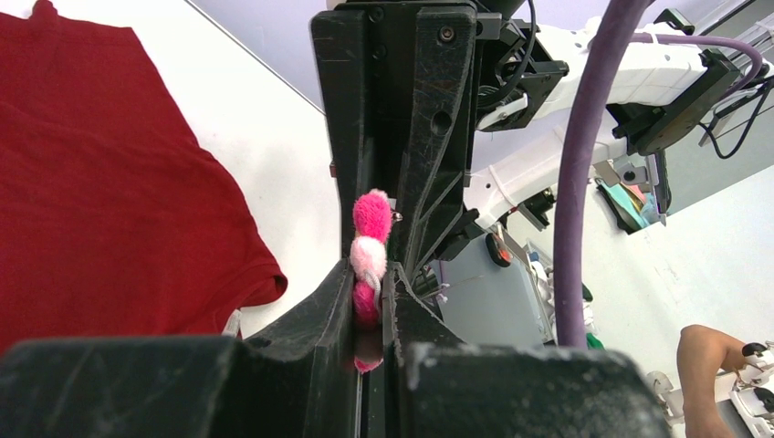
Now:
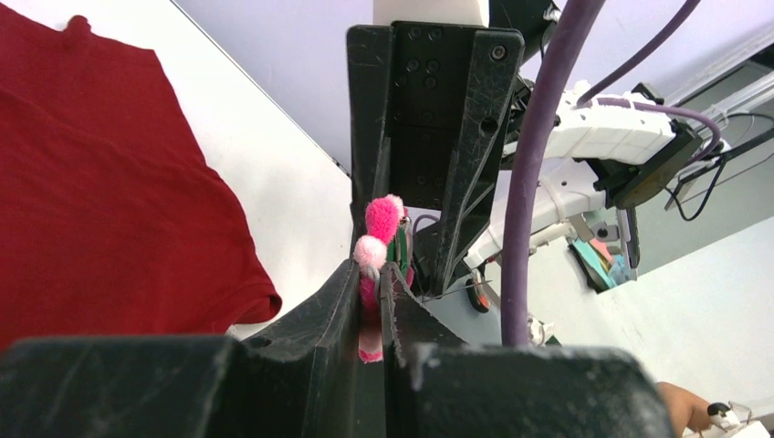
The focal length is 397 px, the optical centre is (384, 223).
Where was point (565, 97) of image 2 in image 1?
[576, 39]
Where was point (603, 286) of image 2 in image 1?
[635, 226]
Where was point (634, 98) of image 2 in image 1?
[658, 29]
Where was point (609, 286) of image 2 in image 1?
[641, 225]
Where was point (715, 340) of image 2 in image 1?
[755, 275]
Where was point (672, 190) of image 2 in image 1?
[706, 125]
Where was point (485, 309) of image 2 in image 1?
[506, 263]
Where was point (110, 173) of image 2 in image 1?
[97, 168]
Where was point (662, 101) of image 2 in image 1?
[692, 29]
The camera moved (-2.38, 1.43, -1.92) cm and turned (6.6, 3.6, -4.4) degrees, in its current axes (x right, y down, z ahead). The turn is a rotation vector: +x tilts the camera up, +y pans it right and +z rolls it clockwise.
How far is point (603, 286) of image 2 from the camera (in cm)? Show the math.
Match in image 1: (635, 226)
Lens distortion: small
Without the rotation = (635, 226) rotated by (-6.6, -3.6, 4.4) degrees = (601, 289)
Disparity in y = 289 - 286 = 3 px, too small to triangulate
Estimated depth ≈ 255.1 cm
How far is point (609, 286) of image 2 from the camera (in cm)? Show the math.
Match in image 1: (641, 225)
Lens distortion: small
Without the rotation = (641, 225) rotated by (-6.6, -3.6, 4.4) degrees = (607, 288)
Disparity in x = 607 - 609 = -2 px, too small to triangulate
Estimated depth ≈ 253.2 cm
